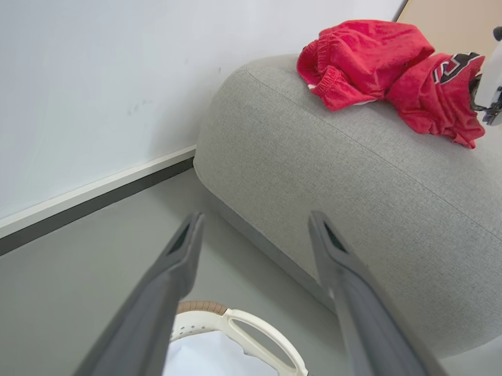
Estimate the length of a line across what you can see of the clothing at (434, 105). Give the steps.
True span ≈ 10.3 cm
Edge pixels: (434, 55), (435, 134)
Span in the image = √((435 - 434)² + (134 - 55)²) = 79 px
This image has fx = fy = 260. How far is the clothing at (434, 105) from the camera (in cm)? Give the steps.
Distance from the camera = focal length × true span / span in the image = 260 × 10.3 / 79 = 33.9 cm
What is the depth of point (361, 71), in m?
0.332
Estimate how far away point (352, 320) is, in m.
0.064
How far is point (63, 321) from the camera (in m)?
0.357
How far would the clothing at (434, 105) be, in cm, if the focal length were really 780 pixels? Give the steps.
Distance from the camera = focal length × true span / span in the image = 780 × 10.3 / 79 = 101.7 cm
